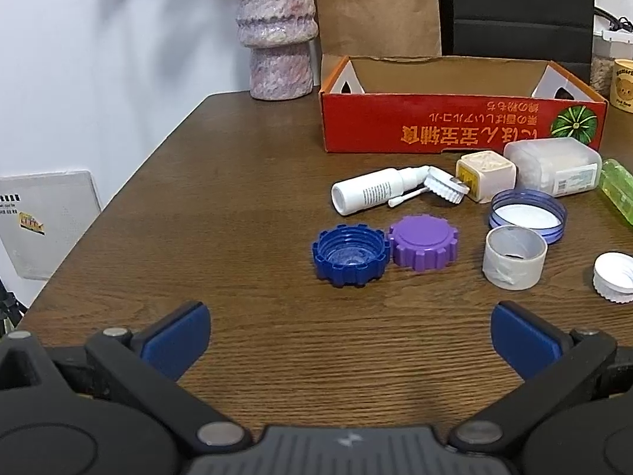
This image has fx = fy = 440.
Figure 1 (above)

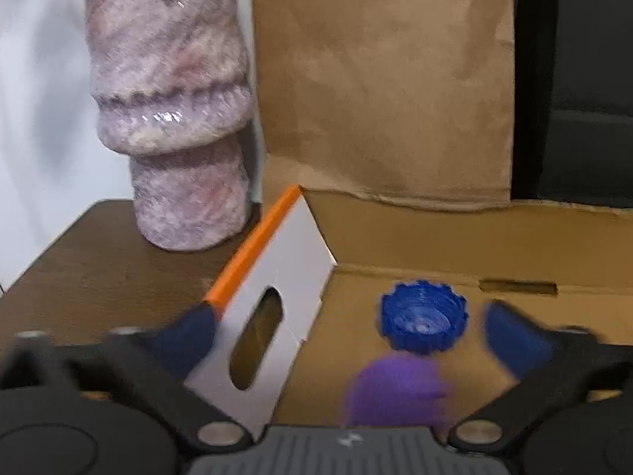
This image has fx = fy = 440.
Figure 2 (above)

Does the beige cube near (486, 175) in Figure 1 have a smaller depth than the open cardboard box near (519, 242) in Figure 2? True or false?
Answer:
false
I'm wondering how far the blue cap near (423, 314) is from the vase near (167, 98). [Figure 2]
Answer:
around 0.225 m
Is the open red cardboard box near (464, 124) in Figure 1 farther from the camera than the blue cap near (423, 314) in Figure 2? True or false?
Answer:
true
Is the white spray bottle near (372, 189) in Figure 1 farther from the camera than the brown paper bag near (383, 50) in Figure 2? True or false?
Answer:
true
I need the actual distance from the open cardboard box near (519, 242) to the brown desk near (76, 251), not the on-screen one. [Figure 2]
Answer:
around 0.381 m
